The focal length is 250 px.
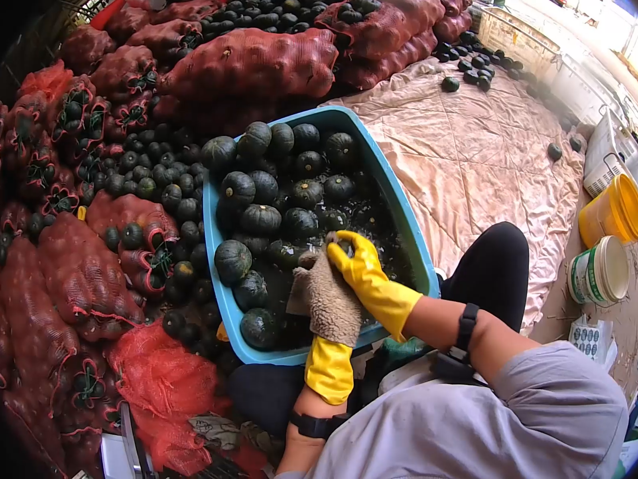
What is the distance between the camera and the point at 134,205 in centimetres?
76.8

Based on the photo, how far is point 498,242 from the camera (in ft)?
1.17

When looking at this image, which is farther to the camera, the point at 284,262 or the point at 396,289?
the point at 284,262

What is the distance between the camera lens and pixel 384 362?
1.564 ft

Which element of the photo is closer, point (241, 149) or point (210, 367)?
point (241, 149)

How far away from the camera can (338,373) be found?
0.35 metres

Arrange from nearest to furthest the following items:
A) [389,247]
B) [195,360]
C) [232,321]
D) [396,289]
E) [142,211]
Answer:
[396,289]
[232,321]
[389,247]
[195,360]
[142,211]

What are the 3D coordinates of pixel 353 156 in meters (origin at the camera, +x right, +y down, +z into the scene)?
(0.088, -0.215, 0.606)

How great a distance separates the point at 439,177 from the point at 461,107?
0.47 meters

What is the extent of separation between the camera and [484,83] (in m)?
0.90

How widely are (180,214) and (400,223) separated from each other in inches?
30.99

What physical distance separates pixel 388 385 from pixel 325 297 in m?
0.20

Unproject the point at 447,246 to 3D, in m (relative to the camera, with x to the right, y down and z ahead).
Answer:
(0.433, 0.027, 0.752)

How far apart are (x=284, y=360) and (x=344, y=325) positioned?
156 mm

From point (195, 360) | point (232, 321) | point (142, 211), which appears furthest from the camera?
point (142, 211)

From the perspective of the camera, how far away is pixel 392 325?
372 mm

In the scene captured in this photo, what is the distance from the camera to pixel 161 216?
792mm

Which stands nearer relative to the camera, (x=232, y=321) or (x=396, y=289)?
(x=396, y=289)

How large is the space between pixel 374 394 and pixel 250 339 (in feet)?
0.90

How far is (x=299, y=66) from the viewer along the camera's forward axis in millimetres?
764

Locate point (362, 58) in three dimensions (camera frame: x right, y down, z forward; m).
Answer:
(0.180, -0.805, 0.864)

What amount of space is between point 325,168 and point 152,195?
0.73 metres

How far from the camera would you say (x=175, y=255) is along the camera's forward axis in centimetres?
82.6
